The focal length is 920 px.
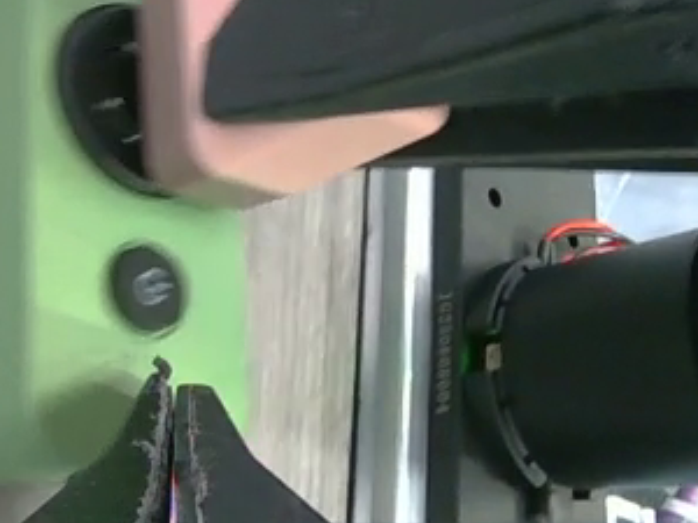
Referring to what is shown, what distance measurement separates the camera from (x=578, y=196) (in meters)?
0.31

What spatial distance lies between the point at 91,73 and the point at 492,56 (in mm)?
80

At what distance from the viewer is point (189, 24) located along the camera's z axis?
0.15m

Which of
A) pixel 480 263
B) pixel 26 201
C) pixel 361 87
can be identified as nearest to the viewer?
pixel 361 87

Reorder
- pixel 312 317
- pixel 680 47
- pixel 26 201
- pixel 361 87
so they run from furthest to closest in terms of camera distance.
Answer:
pixel 312 317 → pixel 26 201 → pixel 361 87 → pixel 680 47

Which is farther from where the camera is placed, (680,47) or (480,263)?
(480,263)

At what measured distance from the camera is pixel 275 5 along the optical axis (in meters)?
0.13

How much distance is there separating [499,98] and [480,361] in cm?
14.9

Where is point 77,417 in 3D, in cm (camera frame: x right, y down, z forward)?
(-4.3, 2.5, 14.2)

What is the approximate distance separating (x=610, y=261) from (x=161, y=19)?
5.44 inches

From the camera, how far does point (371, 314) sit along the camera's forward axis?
0.25m

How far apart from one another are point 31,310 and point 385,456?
125mm

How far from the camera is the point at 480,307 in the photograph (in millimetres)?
257

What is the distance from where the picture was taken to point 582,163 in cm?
14.3

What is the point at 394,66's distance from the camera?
0.11 metres

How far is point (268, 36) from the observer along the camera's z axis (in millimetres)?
128

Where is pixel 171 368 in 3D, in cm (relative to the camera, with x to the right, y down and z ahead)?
(-3.1, 1.8, 15.5)

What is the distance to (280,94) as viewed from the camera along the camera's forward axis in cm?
12.6

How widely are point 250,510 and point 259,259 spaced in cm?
13.2

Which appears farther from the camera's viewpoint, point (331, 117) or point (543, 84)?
point (331, 117)

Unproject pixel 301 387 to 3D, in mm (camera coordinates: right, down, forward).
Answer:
(-12, 30, 219)

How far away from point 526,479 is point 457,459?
0.073 ft
